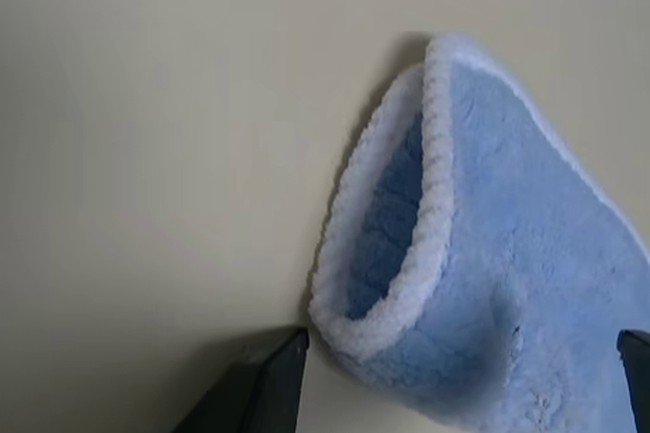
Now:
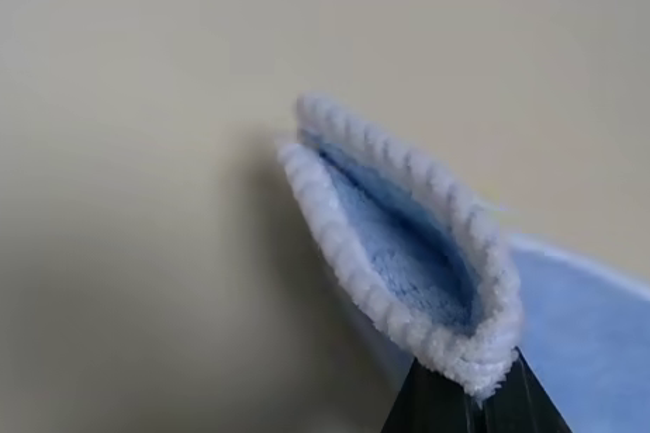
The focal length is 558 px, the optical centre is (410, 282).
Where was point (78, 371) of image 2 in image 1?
[86, 167]
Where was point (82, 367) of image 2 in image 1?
[92, 164]
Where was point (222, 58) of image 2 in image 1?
out of view
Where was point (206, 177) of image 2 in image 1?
out of view
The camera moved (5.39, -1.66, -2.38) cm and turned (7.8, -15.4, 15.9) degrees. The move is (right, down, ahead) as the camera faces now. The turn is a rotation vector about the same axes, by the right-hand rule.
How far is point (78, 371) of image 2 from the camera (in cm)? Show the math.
Match in image 1: (86, 167)
Lens distortion: small
Without the rotation = (86, 167) rotated by (-7.8, 15.4, -15.9) degrees = (257, 315)
Shift in x = 257 - 78 = 179 px
Pixels from centre = 257 - 410 = -153 px
Depth = (focal length * move right - pixels from centre * move ahead) / shift = (558 * 5.39 - (-153) * (-2.38)) / 179 = (3007.62 - 364.14) / 179 = 2643.48 / 179 = 14.8 cm
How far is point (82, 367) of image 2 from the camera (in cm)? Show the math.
Match in image 1: (92, 164)
Lens distortion: small
Without the rotation = (92, 164) rotated by (-7.8, 15.4, -15.9) degrees = (261, 311)
Shift in x = 261 - 82 = 179 px
Pixels from centre = 261 - 410 = -149 px
Depth = (focal length * move right - pixels from centre * move ahead) / shift = (558 * 5.39 - (-149) * (-2.38)) / 179 = (3007.62 - 354.62) / 179 = 2653 / 179 = 14.8 cm
